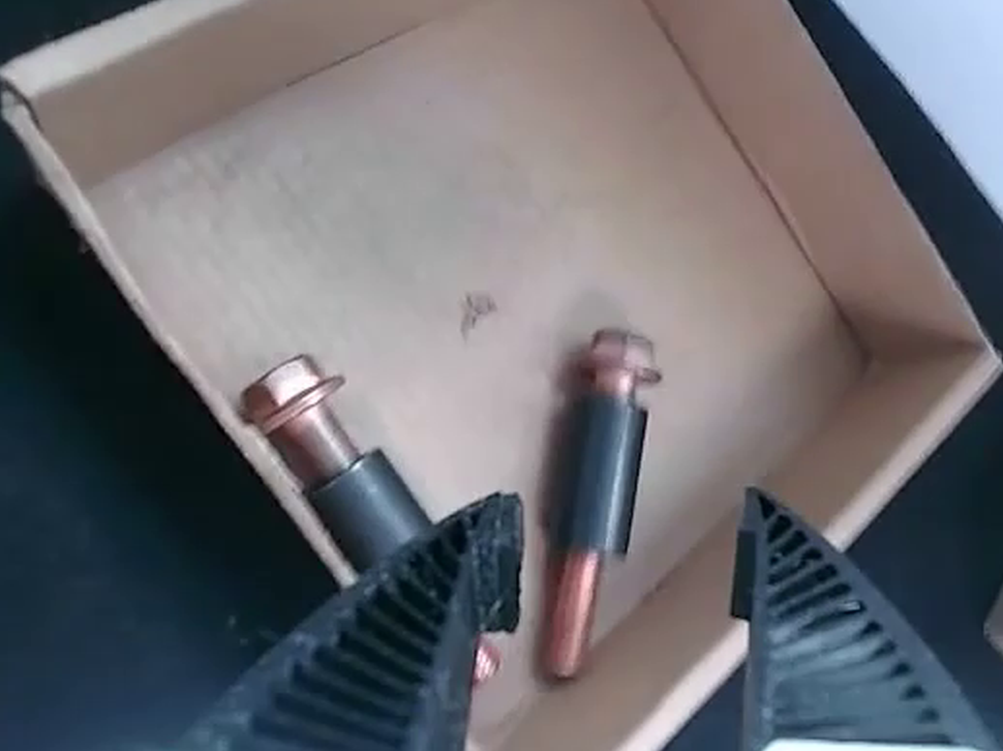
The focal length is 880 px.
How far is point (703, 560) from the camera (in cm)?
21.1
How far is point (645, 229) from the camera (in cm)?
22.7
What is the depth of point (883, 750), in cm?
8.0
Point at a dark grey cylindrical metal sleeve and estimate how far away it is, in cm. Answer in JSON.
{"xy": [601, 469], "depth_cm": 20.5}
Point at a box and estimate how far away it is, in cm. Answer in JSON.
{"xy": [570, 122], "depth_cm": 22.2}
